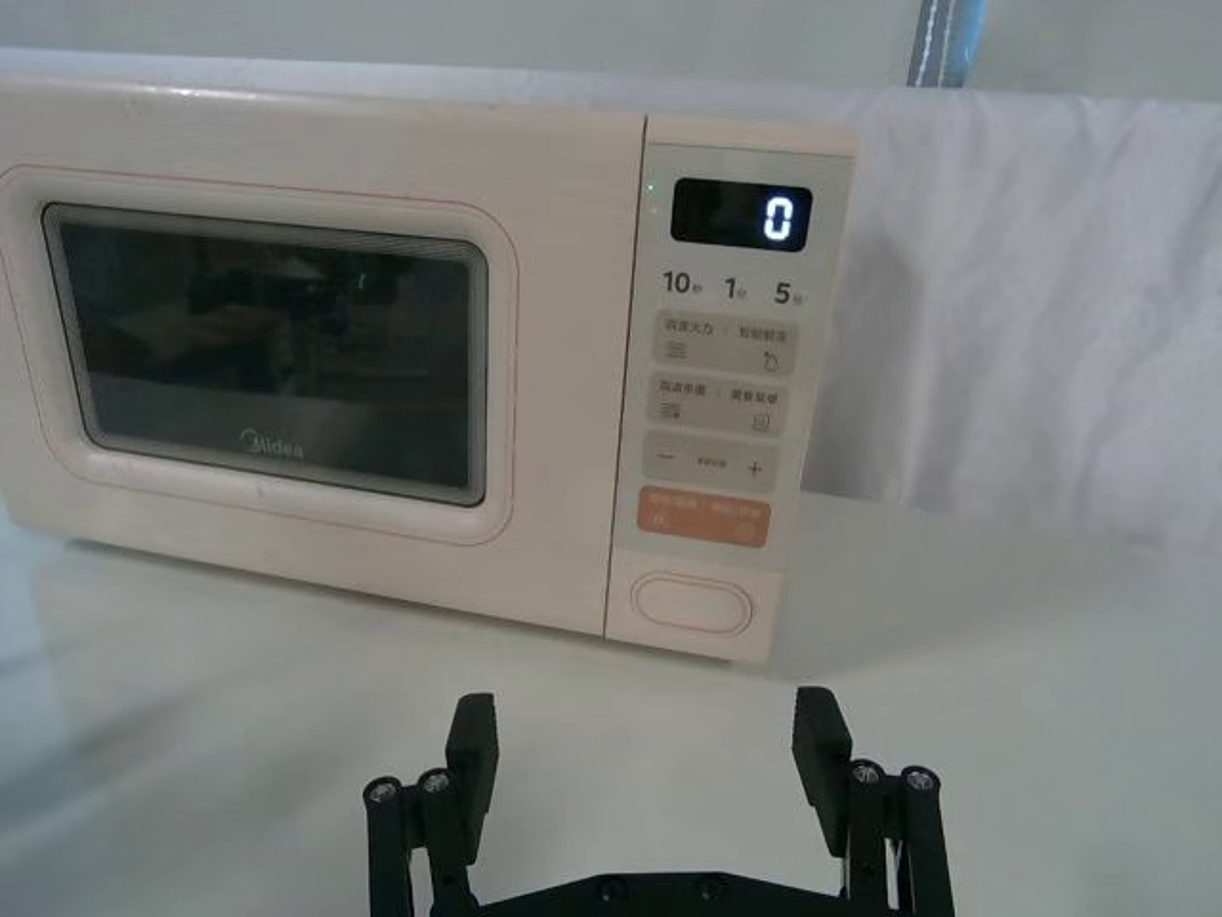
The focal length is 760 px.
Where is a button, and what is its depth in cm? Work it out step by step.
Location: (676, 600)
Edges: (633, 593), (752, 614)
Size in the image = sqrt((752 - 633)^2 + (614 - 593)^2) = 121 px
Real size: about 5.7 cm
Distance from the camera = focal length * real size / size in the image = 760 * 5.7 / 121 = 35.8 cm
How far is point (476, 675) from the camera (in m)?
0.362
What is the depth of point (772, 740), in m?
0.338
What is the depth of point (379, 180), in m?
0.316
